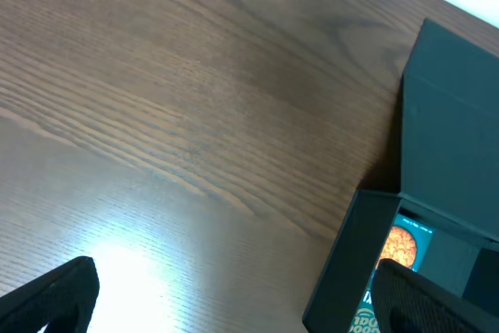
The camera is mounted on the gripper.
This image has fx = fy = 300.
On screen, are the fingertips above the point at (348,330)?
yes

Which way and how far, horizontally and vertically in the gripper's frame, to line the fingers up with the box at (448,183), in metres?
0.237 m to the right; 0.087 m down

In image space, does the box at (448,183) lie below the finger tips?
no

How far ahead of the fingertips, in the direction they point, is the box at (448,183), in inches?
8.5 in

